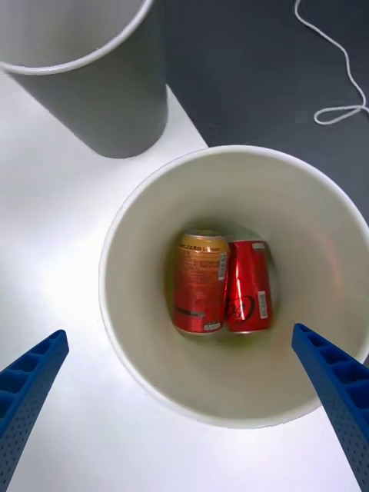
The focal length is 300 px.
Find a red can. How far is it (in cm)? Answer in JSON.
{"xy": [247, 285], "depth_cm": 38.7}
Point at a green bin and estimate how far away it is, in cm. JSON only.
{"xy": [307, 223], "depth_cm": 28.4}
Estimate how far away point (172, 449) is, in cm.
42.5
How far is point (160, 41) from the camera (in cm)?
34.7
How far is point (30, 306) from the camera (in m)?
0.481
